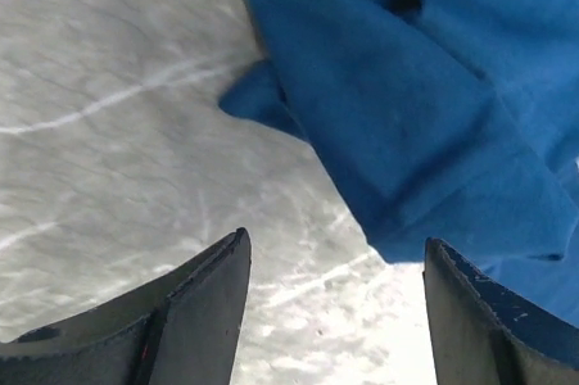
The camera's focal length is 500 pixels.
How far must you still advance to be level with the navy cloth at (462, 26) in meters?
0.081
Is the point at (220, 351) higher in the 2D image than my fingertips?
no
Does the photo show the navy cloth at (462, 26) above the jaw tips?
yes
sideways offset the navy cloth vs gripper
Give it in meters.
0.044 right
